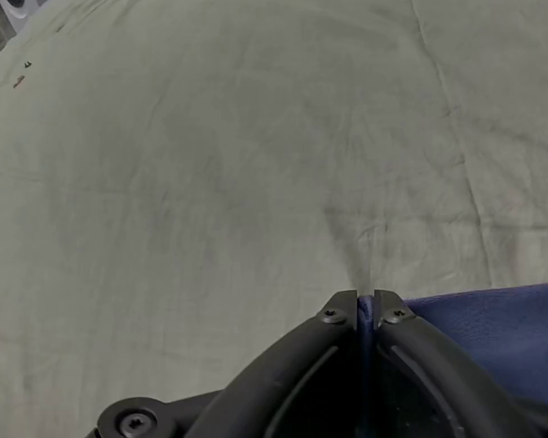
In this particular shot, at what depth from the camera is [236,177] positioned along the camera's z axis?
0.212m

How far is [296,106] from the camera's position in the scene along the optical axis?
0.758 ft

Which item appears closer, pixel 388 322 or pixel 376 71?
pixel 388 322

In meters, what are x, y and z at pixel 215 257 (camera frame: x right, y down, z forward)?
(-0.034, 0.023, 0.189)

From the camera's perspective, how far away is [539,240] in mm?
143

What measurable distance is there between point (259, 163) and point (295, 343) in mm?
146

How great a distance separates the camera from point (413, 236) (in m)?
0.166

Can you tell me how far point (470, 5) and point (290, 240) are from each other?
345 millimetres

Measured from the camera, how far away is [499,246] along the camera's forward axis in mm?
150

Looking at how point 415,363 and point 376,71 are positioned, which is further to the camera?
point 376,71

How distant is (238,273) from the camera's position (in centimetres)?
18.1

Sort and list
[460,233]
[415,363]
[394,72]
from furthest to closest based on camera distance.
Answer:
[394,72] > [460,233] > [415,363]

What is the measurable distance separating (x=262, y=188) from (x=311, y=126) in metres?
0.059

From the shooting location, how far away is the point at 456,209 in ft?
0.546

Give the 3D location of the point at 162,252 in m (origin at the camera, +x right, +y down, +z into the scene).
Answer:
(-0.071, 0.022, 0.199)

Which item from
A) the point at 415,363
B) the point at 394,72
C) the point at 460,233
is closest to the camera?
the point at 415,363

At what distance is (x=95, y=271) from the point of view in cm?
20.6

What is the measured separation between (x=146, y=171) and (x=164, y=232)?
0.057 m

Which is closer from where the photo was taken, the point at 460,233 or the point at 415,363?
the point at 415,363

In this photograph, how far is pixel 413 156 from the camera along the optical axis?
0.189 m

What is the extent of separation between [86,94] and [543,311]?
43.0 cm

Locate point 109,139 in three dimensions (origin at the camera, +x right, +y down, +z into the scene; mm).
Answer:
(-150, -62, 263)

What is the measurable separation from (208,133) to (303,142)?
76 mm
